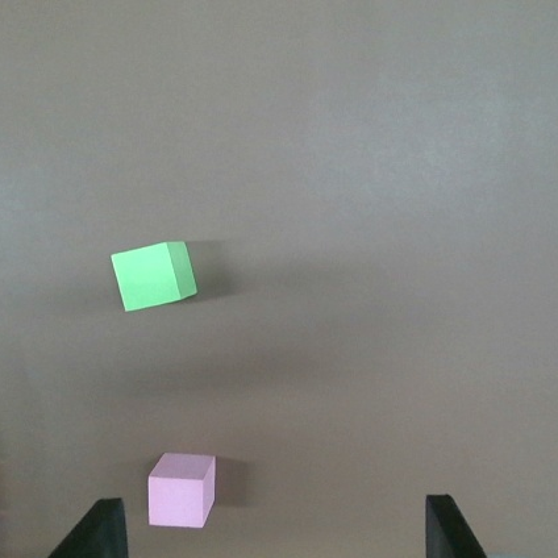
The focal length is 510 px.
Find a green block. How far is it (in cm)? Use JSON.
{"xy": [154, 275], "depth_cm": 50.6}
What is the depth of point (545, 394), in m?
0.57
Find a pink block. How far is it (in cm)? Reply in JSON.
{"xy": [180, 483], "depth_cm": 55.7}
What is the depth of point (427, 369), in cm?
57.6
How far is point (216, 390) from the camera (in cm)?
59.6
